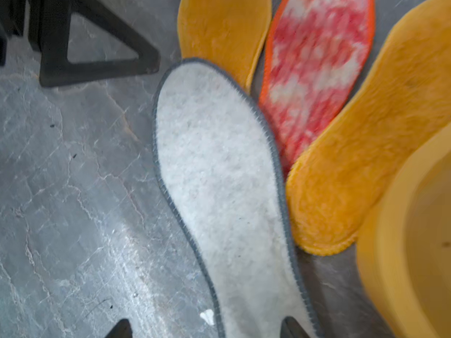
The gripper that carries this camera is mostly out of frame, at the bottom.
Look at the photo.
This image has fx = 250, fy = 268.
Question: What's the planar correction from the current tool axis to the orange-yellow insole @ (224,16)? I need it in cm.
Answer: Right 1.7 cm, up 12.2 cm.

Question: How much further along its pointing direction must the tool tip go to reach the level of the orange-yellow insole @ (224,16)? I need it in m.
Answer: 0.191 m.

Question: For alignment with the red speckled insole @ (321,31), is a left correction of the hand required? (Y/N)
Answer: N.

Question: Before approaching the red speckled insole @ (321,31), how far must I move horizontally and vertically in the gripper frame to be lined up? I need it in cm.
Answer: Right 9.2 cm, up 10.9 cm.

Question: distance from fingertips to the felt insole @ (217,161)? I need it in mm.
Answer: 107 mm.

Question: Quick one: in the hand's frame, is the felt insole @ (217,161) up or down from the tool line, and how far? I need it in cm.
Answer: Up 3.1 cm.

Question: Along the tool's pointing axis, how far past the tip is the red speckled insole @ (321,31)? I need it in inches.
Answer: 6.5 in.

